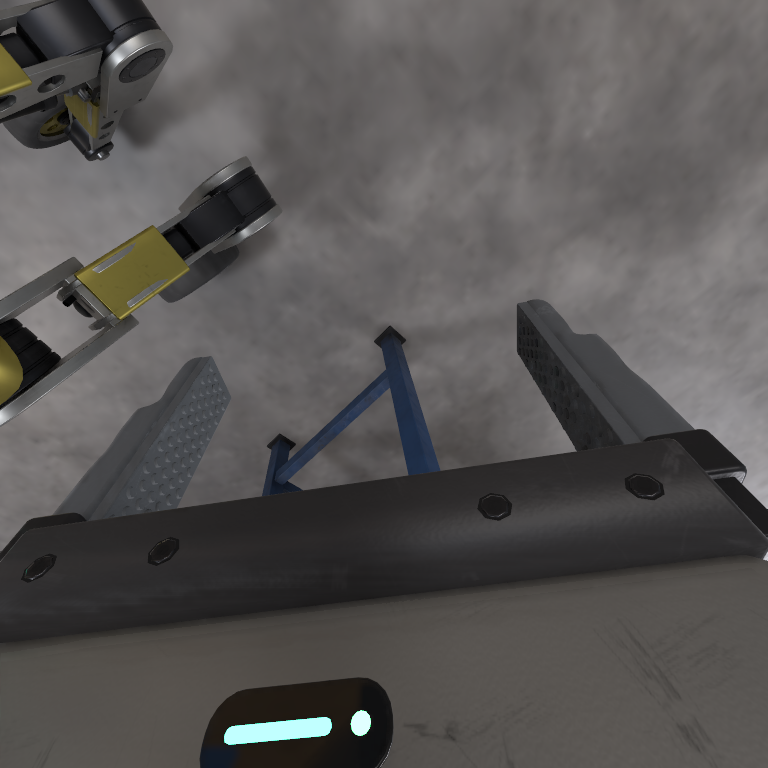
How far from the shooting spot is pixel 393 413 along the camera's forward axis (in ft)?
4.46

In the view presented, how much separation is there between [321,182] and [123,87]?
47.7 cm

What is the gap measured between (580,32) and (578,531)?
3.973ft

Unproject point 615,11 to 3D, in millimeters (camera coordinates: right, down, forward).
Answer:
(495, -797, 874)

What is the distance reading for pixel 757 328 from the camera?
1328mm

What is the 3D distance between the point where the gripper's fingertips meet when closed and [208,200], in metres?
0.54

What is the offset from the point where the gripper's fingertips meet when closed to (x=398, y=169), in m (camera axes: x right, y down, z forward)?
(0.042, -0.507, 0.837)

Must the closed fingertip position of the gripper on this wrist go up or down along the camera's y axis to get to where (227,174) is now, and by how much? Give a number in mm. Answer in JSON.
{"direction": "up", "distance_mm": 283}

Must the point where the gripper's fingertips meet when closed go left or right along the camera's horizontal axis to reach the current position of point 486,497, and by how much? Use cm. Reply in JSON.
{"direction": "right", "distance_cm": 2.2}

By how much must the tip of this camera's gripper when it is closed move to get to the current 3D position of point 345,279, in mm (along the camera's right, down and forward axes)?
(-98, -273, 962)

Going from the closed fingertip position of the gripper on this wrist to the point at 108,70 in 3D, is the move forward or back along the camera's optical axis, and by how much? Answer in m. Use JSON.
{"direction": "forward", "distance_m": 0.357}

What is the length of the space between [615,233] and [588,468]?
4.240 ft

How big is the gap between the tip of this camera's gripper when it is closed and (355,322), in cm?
104.5

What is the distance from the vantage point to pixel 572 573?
0.05 metres

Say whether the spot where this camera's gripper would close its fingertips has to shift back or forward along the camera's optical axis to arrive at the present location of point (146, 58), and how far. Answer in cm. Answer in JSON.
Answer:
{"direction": "forward", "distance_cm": 37.3}

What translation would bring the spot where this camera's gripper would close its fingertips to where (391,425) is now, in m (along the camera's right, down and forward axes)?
(0.032, 0.152, 1.233)

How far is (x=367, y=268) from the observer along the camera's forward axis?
1.10m

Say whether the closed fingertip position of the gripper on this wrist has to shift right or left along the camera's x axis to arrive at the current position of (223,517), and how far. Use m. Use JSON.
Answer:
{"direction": "left", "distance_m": 0.019}

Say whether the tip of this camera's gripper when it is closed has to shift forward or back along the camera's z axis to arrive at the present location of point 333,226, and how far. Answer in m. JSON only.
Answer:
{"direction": "forward", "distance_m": 0.889}

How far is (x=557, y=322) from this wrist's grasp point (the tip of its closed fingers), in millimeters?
66
